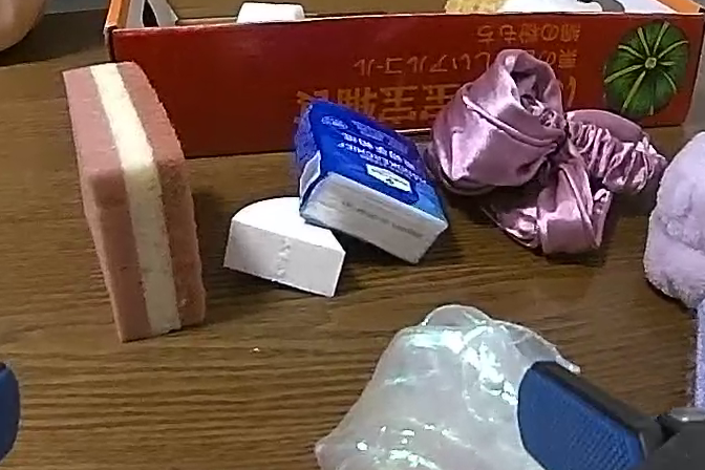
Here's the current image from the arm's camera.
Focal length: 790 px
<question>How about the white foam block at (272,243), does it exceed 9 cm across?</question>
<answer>No.</answer>
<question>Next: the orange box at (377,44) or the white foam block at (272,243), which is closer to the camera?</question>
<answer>The white foam block.</answer>
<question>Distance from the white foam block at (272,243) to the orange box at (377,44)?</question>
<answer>0.133 m.</answer>
